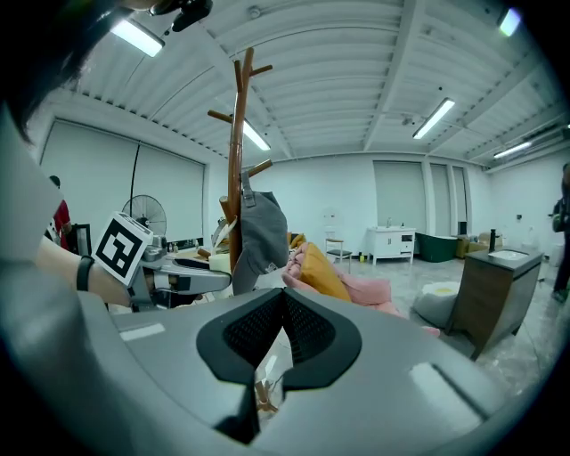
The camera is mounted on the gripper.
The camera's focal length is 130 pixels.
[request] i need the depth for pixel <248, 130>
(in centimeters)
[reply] ~192.4 centimeters.
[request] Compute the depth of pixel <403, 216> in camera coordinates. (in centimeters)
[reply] ~274.0 centimeters.
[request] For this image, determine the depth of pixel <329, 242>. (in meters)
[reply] ~2.757 meters.
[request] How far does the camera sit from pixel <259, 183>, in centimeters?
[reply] ~378.0 centimeters.
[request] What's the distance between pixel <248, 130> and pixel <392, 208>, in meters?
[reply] ~3.592 meters.
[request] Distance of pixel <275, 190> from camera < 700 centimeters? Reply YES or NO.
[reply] YES.
